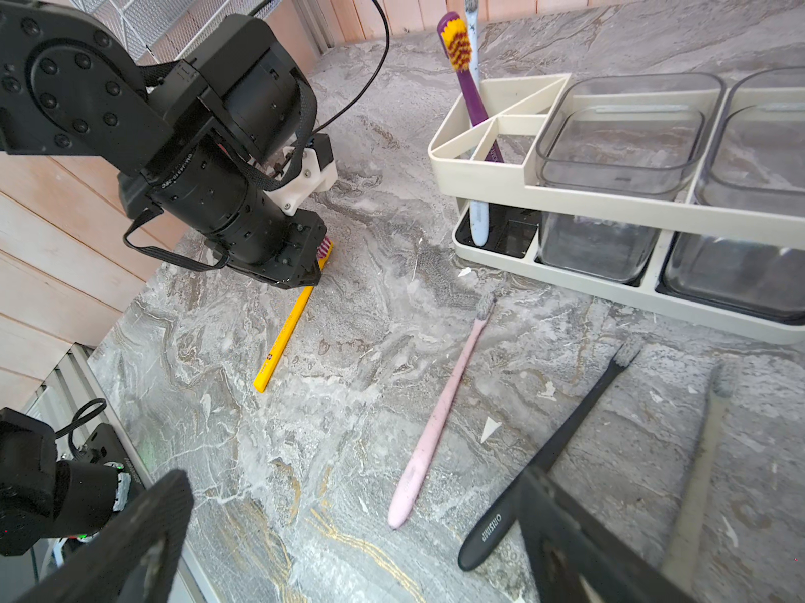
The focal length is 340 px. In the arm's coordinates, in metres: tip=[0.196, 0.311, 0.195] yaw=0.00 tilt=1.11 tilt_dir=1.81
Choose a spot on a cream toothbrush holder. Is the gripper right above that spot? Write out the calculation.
Cream toothbrush holder: pixel (625, 200)
Going straight down, the gripper lands at: (473, 521)
Offset right in the picture ≈ 0.125 m
Offset up in the picture ≈ 0.136 m
Picture right, in the arm's axes = (cos(yaw), sin(yaw)) = (cos(0.00), sin(0.00)) = (1.000, 0.000)
Picture up, in the arm's axes = (-sin(yaw), cos(yaw)) = (0.000, 1.000)
Move = offset right × picture right + offset up × picture up = 0.125 × (1.000, 0.000) + 0.136 × (0.000, 1.000) = (0.125, 0.136) m
New position = tip + move = (0.196, 0.311) + (0.125, 0.136) = (0.321, 0.447) m
Distance to move = √(0.125² + 0.136²) = 0.185 m
Lined up (within 0.02 m)? 0.185 ≥ 0.02, so no
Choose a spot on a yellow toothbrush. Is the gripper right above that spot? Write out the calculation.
Yellow toothbrush: pixel (282, 339)
Going straight down, the gripper lands at: (473, 521)
Offset right in the picture ≈ -0.174 m
Offset up in the picture ≈ 0.162 m
Picture right, in the arm's axes = (cos(yaw), sin(yaw)) = (cos(0.00), sin(0.00)) = (1.000, 0.000)
Picture up, in the arm's axes = (-sin(yaw), cos(yaw)) = (0.000, 1.000)
Move = offset right × picture right + offset up × picture up = -0.174 × (1.000, 0.000) + 0.162 × (0.000, 1.000) = (-0.174, 0.162) m
New position = tip + move = (0.196, 0.311) + (-0.174, 0.162) = (0.022, 0.473) m
Distance to move = √((-0.174)² + 0.162²) = 0.238 m
Lined up (within 0.02 m)? 0.238 ≥ 0.02, so no
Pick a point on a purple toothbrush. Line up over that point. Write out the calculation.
Purple toothbrush: pixel (470, 90)
Going straight down, the gripper lands at: (473, 521)
Offset right in the picture ≈ 0.065 m
Offset up in the picture ≈ 0.218 m
Picture right, in the arm's axes = (cos(yaw), sin(yaw)) = (cos(0.00), sin(0.00)) = (1.000, 0.000)
Picture up, in the arm's axes = (-sin(yaw), cos(yaw)) = (0.000, 1.000)
Move = offset right × picture right + offset up × picture up = 0.065 × (1.000, 0.000) + 0.218 × (0.000, 1.000) = (0.065, 0.218) m
New position = tip + move = (0.196, 0.311) + (0.065, 0.218) = (0.261, 0.529) m
Distance to move = √(0.065² + 0.218²) = 0.227 m
Lined up before the move (within 0.02 m)? 0.227 ≥ 0.02, so no
